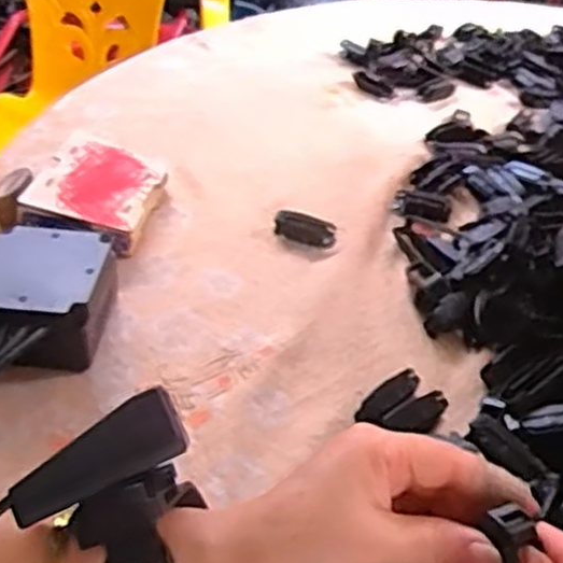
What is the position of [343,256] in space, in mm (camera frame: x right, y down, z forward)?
(48, -20, 597)

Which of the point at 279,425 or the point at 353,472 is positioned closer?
the point at 353,472

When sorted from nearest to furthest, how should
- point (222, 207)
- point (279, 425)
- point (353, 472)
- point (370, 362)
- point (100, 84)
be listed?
1. point (353, 472)
2. point (279, 425)
3. point (370, 362)
4. point (222, 207)
5. point (100, 84)

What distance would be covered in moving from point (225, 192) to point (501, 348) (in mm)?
269

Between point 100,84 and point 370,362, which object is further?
point 100,84

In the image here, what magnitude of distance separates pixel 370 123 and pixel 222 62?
198 mm

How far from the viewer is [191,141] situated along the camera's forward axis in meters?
0.711

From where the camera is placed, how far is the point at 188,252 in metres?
0.591

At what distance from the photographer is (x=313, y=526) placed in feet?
1.033

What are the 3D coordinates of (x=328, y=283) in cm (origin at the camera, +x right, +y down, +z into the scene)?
(3.5, 0.1, 57.0)

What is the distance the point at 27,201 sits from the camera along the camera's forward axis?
21.83 inches

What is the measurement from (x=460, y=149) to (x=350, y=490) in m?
0.469

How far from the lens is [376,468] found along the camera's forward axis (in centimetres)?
32.8

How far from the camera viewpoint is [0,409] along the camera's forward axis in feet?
1.515

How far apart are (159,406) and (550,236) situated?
372 mm

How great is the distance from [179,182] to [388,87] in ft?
0.942

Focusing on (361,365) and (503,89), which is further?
(503,89)

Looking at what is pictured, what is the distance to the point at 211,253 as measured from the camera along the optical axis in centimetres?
59.4

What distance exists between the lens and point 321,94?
81.3 centimetres

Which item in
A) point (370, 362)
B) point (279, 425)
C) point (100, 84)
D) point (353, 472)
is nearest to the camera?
point (353, 472)

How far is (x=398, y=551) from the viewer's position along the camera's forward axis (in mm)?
317

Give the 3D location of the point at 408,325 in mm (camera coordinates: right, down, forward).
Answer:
(89, 30, 546)

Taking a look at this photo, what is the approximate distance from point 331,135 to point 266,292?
0.813ft
